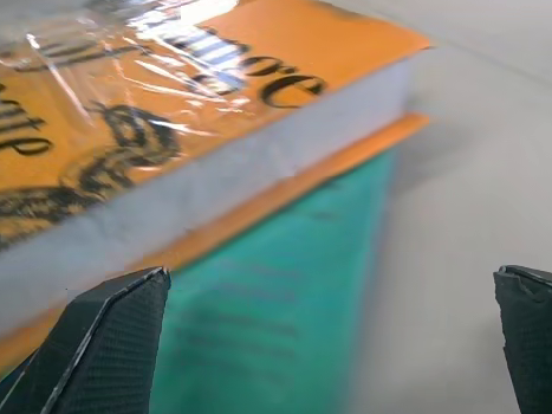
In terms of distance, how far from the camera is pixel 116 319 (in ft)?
0.241

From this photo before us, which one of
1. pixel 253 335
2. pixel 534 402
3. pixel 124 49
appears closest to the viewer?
pixel 534 402

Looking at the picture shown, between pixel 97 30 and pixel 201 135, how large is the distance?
10.1cm

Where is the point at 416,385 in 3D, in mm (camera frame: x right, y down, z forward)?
(31, 39, 99)

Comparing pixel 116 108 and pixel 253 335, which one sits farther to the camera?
pixel 116 108

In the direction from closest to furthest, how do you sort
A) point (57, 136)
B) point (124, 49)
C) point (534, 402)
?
point (534, 402) < point (57, 136) < point (124, 49)

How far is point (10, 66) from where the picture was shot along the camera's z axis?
0.601 ft

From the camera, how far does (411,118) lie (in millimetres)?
174

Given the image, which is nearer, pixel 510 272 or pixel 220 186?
pixel 510 272

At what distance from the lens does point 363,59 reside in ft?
0.524

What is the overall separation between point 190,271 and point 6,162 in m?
0.062

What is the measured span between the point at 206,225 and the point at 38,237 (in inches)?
1.84

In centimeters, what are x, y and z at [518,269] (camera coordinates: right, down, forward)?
(4.8, 1.2, 9.0)

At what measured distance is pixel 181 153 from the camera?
13.2 cm

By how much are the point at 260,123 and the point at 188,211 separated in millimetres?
33

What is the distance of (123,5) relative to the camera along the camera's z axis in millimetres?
226

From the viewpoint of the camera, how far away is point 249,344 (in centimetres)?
11.1

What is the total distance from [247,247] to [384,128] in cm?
6.9

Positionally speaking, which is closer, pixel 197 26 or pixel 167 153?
pixel 167 153

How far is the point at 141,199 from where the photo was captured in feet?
0.417

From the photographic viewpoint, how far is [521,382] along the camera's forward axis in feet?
0.278

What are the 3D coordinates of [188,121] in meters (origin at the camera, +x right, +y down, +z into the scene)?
(-0.026, -0.026, 0.143)

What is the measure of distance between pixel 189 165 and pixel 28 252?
0.046 m
